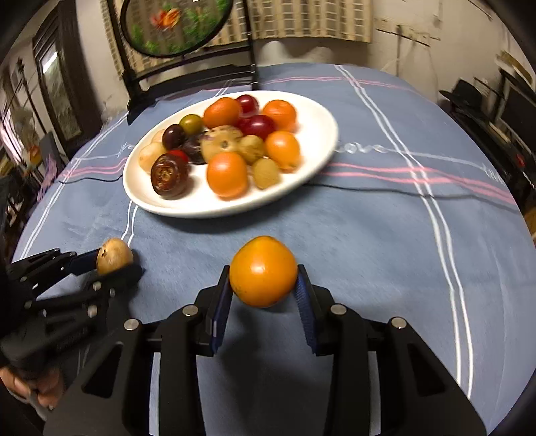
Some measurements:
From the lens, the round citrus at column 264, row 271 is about 0.10 m away.
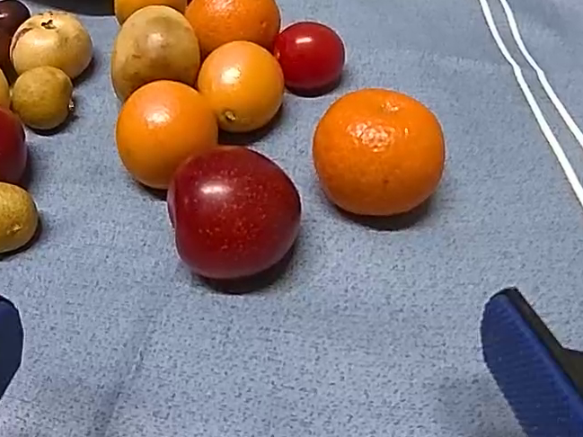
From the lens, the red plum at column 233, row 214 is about 0.15 m away.
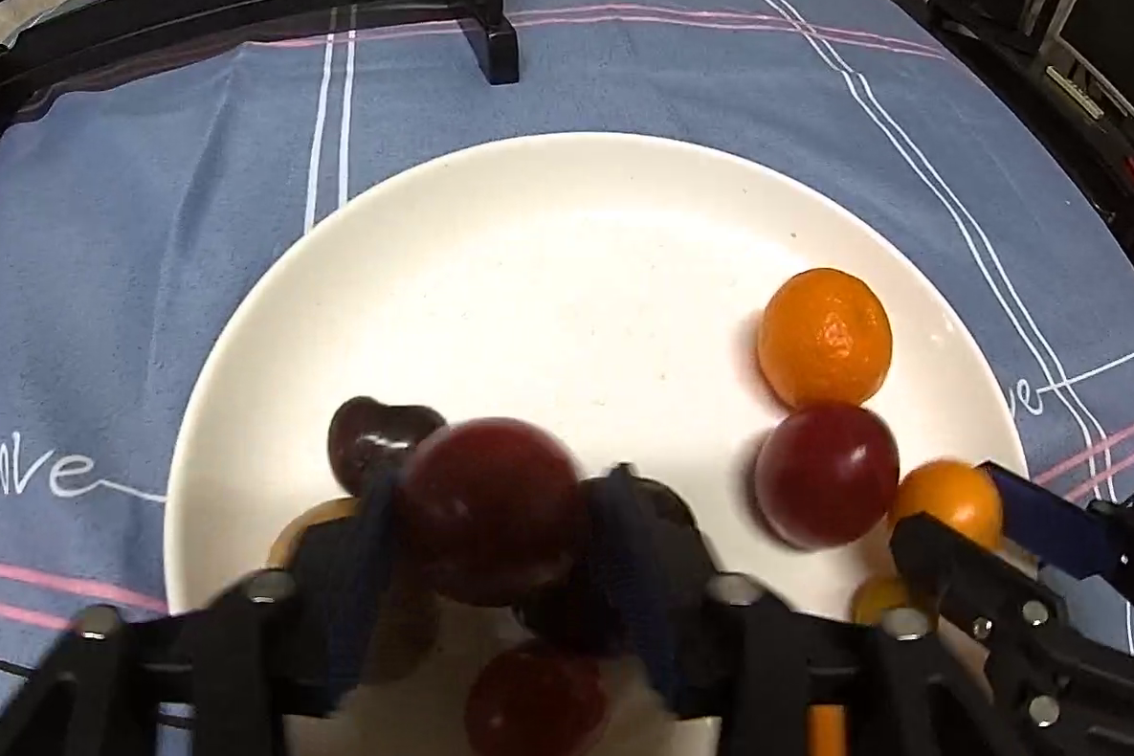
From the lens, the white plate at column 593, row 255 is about 0.20 m away.
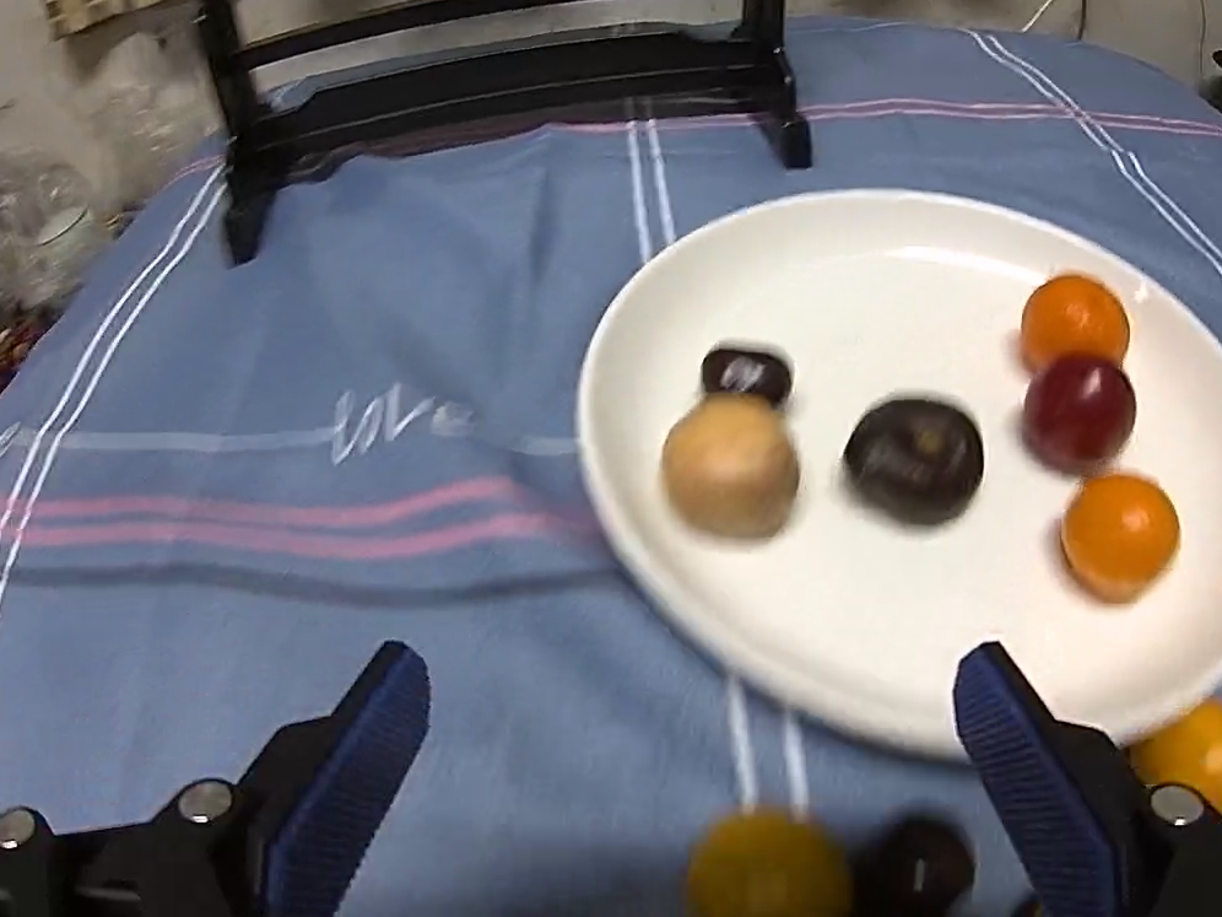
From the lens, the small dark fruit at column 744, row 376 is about 0.25 m away.
